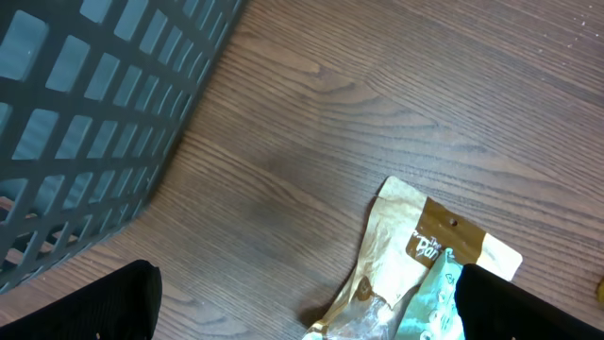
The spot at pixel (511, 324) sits 7cm from the camera.
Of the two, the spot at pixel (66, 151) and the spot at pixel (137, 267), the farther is the spot at pixel (66, 151).
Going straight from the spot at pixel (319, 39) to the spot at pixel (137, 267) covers 29cm.
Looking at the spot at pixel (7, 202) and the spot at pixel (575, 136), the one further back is the spot at pixel (575, 136).
